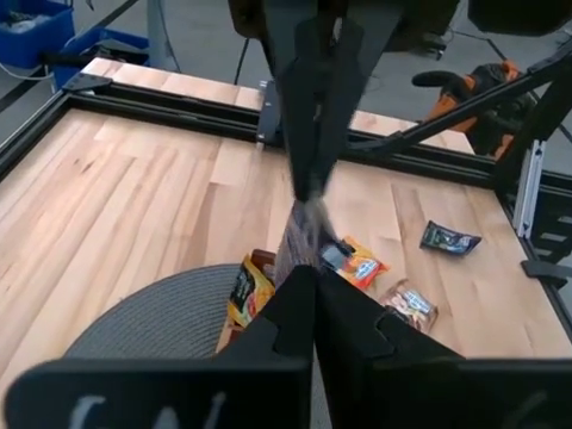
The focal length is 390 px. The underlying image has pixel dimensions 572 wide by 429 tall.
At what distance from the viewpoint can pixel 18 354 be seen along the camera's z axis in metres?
0.33

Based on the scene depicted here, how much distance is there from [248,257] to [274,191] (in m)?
0.20

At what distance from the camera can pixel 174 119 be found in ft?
2.03

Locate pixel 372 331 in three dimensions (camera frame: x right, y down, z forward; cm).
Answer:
(1.5, 2.0, 6.7)

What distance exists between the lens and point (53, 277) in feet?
1.29

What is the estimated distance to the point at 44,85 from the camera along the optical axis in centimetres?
212.7

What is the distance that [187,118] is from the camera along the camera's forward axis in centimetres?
62.1

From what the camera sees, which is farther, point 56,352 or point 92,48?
point 92,48

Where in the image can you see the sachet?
[304,242]

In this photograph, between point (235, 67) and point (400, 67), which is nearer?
point (235, 67)

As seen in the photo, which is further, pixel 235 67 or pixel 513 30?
pixel 235 67

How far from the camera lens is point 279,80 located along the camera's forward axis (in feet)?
0.40

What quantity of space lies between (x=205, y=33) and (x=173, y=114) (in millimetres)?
2838

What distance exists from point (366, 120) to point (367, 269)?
15.25 inches

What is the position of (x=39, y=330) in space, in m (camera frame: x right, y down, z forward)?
(-0.229, 0.108, 0.350)

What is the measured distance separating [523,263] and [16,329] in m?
0.62

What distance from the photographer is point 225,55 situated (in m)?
2.88

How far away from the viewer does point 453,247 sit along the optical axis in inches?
20.95
